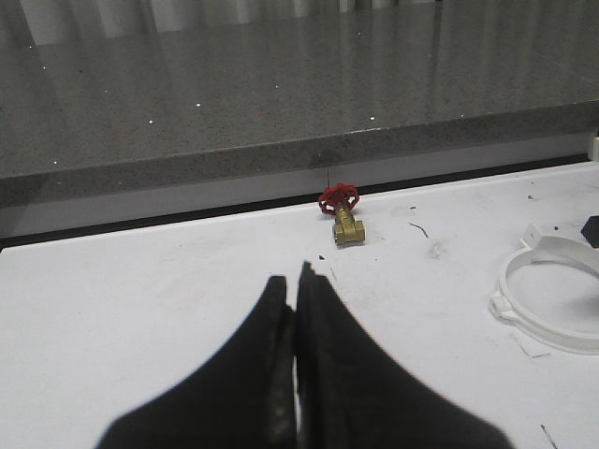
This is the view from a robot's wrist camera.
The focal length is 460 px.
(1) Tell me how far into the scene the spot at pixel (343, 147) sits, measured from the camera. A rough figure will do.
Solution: 0.57 metres.
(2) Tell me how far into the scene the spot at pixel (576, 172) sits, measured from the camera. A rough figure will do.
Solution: 0.62 metres.
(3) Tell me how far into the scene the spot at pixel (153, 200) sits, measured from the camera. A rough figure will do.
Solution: 0.58 metres.
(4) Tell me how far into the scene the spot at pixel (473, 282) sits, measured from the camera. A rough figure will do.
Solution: 0.47 metres.
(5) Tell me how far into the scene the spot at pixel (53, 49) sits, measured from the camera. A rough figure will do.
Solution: 1.02 metres.
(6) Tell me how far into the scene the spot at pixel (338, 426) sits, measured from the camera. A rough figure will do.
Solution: 0.06 metres.
